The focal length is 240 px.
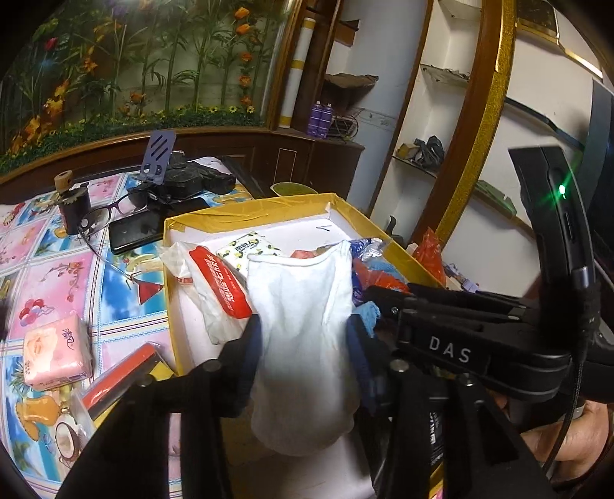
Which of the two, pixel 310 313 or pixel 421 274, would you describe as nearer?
pixel 310 313

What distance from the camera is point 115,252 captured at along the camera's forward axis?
223mm

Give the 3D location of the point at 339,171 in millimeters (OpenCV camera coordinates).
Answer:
(221, -571, 1464)

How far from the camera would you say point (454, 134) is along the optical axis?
789mm

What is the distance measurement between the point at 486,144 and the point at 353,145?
33.84 inches

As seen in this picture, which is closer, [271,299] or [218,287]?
[271,299]

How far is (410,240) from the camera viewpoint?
1.140 m

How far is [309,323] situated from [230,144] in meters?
1.276

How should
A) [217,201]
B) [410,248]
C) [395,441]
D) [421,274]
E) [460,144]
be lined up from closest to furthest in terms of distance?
[395,441] → [421,274] → [217,201] → [460,144] → [410,248]

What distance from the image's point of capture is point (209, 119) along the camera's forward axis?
3.384 feet

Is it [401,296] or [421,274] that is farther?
[421,274]

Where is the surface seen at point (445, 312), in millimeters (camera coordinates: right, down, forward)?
(67, 26, 97)

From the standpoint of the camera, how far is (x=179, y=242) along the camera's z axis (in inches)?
7.39

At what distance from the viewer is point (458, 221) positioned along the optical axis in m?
0.959

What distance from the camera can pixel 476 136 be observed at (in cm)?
74.1

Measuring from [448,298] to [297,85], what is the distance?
1.574 m

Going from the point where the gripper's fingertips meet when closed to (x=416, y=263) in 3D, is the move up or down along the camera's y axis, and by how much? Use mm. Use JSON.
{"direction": "up", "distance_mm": 29}

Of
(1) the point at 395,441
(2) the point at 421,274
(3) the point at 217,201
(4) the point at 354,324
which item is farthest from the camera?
(3) the point at 217,201

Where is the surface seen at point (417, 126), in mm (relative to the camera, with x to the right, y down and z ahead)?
(576, -677, 977)

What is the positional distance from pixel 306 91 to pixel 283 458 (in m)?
1.627

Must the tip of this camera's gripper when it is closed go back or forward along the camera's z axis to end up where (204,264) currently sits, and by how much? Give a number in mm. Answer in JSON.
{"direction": "forward", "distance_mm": 52}

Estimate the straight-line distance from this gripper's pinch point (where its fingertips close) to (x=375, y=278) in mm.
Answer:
78

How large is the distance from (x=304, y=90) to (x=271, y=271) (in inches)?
60.57

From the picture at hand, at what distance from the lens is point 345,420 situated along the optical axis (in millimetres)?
98

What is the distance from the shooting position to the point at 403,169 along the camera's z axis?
1114 millimetres

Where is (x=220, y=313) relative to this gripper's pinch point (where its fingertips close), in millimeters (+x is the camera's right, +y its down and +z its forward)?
(-59, 3, 22)

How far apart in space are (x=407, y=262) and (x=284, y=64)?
132.8 cm
